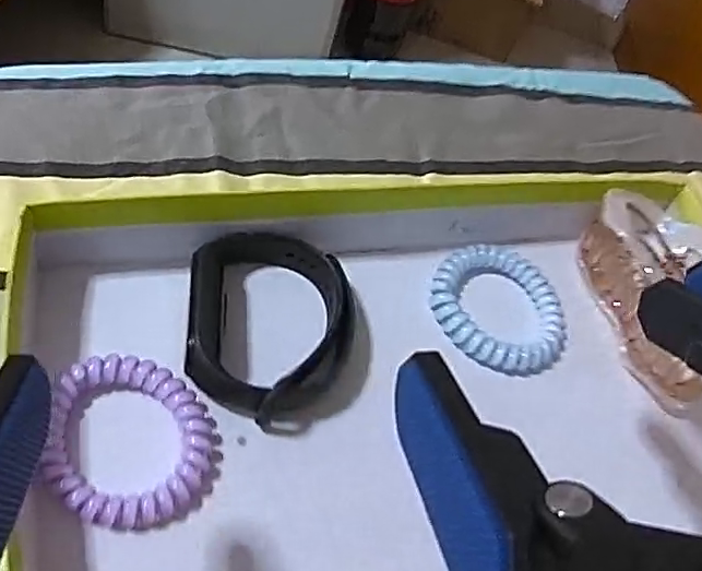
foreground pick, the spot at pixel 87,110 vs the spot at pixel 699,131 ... the spot at pixel 87,110
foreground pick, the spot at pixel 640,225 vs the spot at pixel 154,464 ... the spot at pixel 154,464
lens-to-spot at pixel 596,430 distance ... 9 inches
